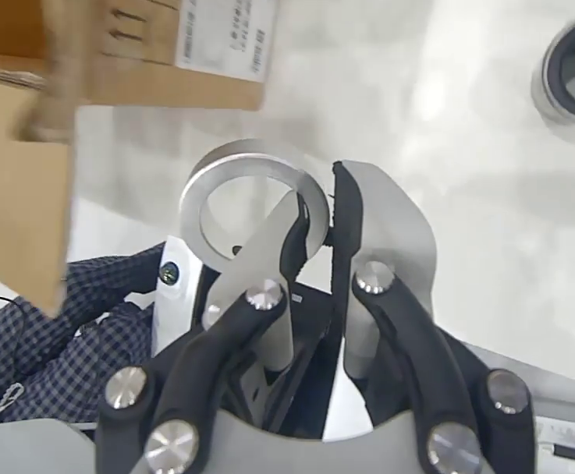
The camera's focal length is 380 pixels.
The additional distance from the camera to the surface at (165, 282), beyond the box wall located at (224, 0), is 21.4 inches.
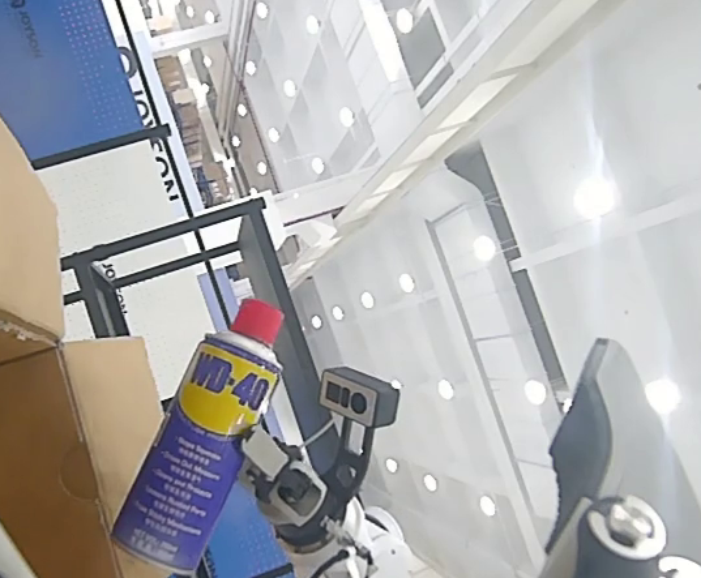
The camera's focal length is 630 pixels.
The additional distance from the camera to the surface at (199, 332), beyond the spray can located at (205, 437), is 108.5 inches.
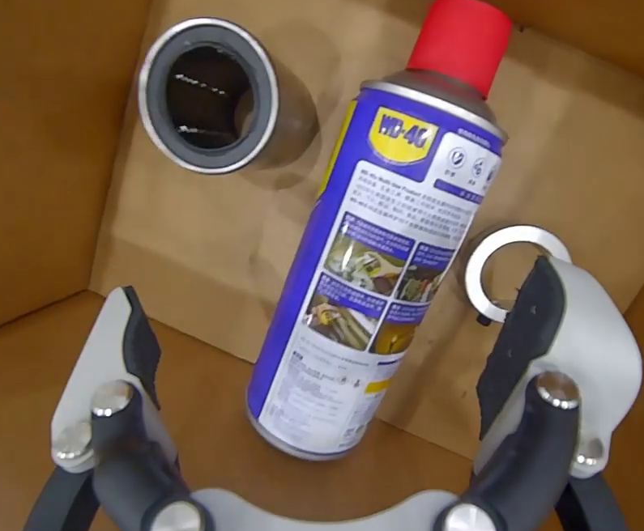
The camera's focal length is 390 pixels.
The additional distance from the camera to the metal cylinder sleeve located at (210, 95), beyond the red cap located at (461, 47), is 1.0 inches.
